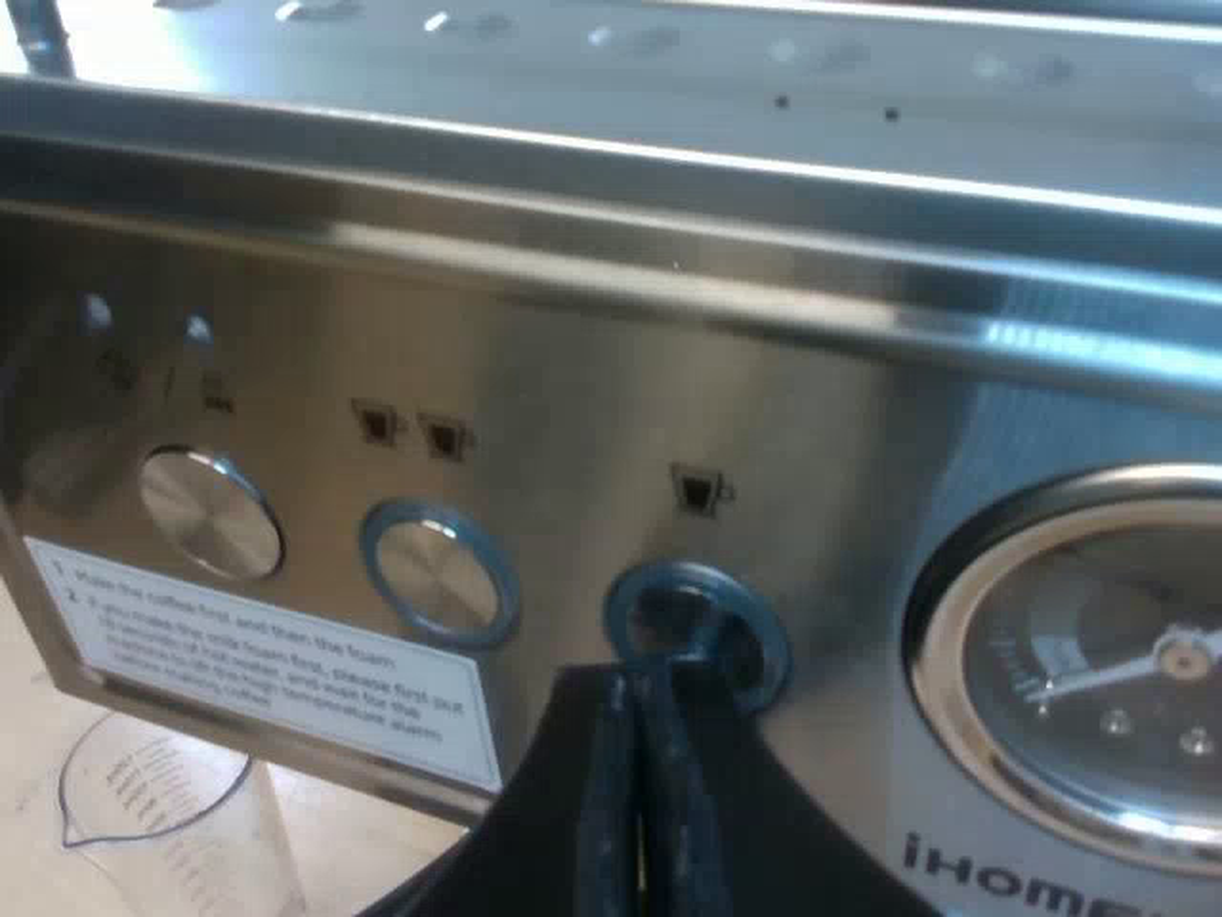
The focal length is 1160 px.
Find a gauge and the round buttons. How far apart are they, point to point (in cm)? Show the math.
Gauge: pixel (1117, 669), depth ≈ 10.6 cm
Round buttons: pixel (210, 512), depth ≈ 13.8 cm
Offset in the image plane ≈ 9.4 cm
Depth offset = 13.8 - 10.6 = 3.2 cm
Distance = √(offset in the image plane² + depth offset²) = √(9.4² + 3.2²) = 9.9 cm
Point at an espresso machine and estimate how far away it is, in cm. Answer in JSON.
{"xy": [764, 440], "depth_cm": 10.4}
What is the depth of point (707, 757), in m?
0.091
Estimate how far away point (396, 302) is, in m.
0.110
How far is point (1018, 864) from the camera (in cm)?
12.3
